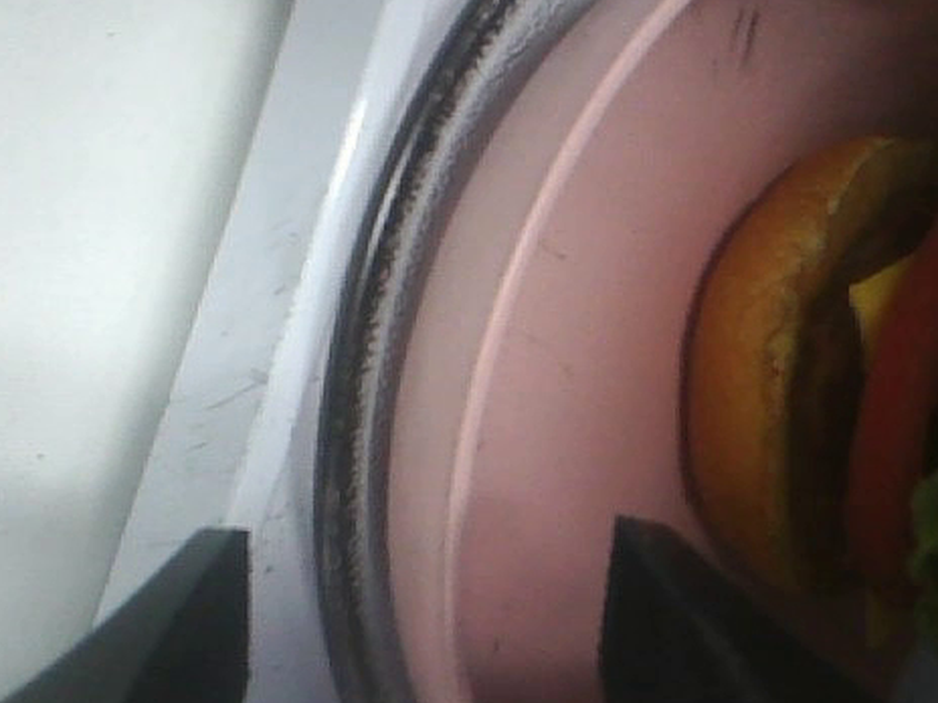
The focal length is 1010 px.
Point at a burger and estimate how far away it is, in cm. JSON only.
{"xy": [880, 364], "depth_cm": 18.6}
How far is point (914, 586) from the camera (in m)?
0.193
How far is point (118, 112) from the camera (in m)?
0.184
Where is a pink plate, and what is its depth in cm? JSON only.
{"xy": [821, 21], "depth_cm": 20.7}
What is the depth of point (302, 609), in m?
0.176
